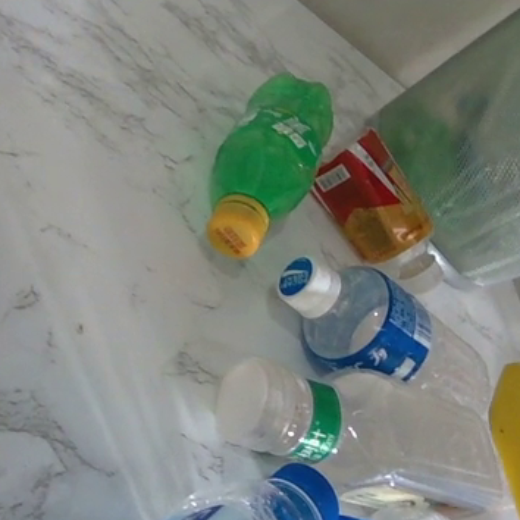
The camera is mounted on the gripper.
Toward the blue-labelled bottle near x=375, y=323 in the image: is the red-labelled bottle near x=367, y=196 moved up or down?
=> down
Horizontally, relative to the blue-labelled bottle near x=375, y=323, is the green bottle near x=272, y=154 left or right in the picture?
=> left
The red-labelled bottle near x=367, y=196 is the target. Which way does the green bottle near x=272, y=154 have to move in the image to reach it, right or left?
=> right
The blue-labelled bottle near x=375, y=323 is the goal: which vertical direction on screen gets the green bottle near x=272, y=154 there?
=> down
